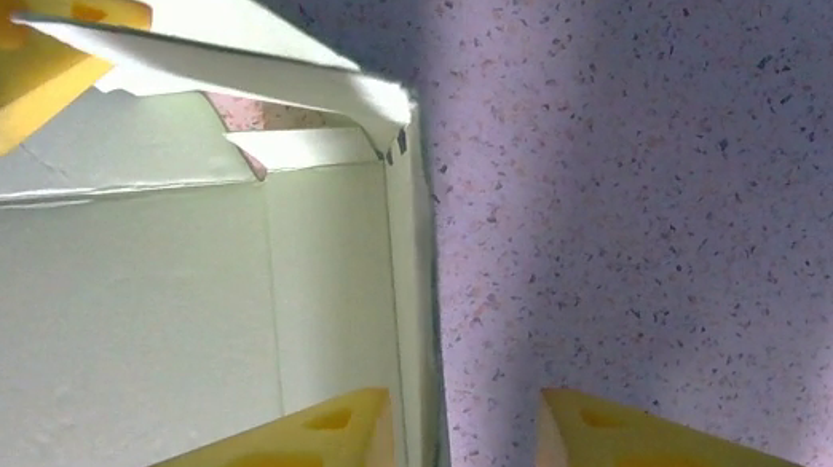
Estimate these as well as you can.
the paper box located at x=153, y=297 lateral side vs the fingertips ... left
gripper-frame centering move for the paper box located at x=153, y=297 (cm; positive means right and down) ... (-8.8, 3.5)
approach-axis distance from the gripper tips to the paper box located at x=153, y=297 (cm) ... 7.8
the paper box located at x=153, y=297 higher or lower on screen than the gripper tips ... higher
